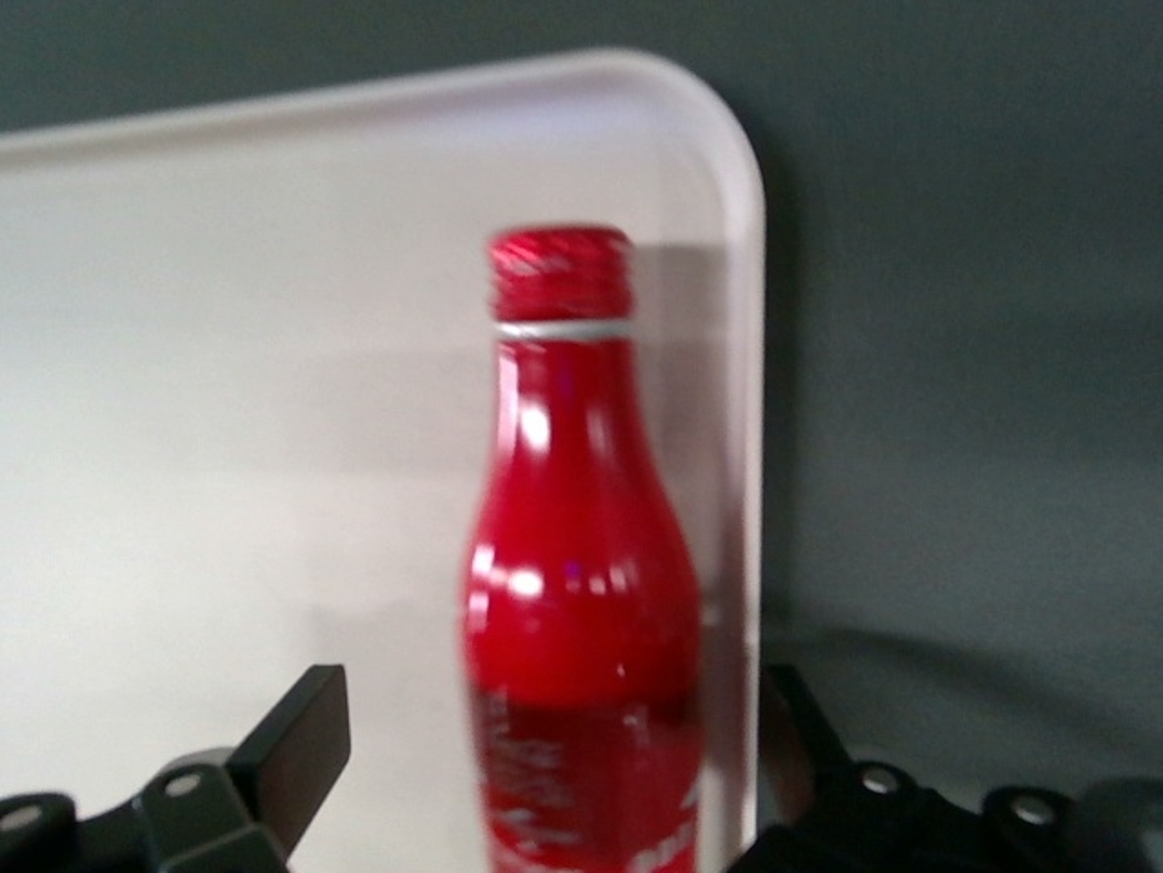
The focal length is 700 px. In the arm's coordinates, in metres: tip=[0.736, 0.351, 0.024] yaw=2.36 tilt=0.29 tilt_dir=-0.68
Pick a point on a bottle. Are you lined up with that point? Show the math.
Bottle: at (582, 601)
Where the gripper would land: (545, 678)
Gap right in the image ≈ 0.011 m
Gap up in the image ≈ 0.023 m
Image right, in the arm's axes = (cos(yaw), sin(yaw)) = (cos(2.36), sin(2.36)) = (-0.710, 0.704)
Image up, in the arm's axes = (-sin(yaw), cos(yaw)) = (-0.704, -0.710)
Move = gap right · image right + gap up · image up = 0.011 · (-0.710, 0.704) + 0.023 · (-0.704, -0.710) = (-0.024, -0.009) m
Target = tip + move = (0.736, 0.351) + (-0.024, -0.009) = (0.712, 0.342) m
Distance to move = √((-0.024)² + (-0.009)²) = 0.026 m
Lined up (within 0.02 m)? 0.026 ≥ 0.02, so no
